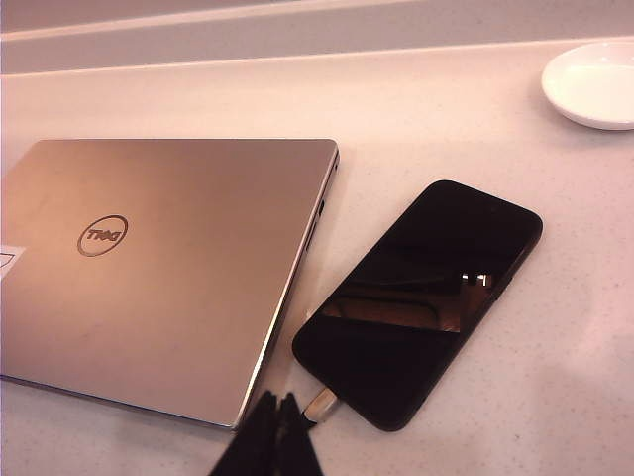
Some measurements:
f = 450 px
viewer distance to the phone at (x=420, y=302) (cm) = 27
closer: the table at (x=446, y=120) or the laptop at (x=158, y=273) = laptop
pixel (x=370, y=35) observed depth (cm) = 46
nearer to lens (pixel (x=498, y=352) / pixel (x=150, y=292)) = pixel (x=498, y=352)
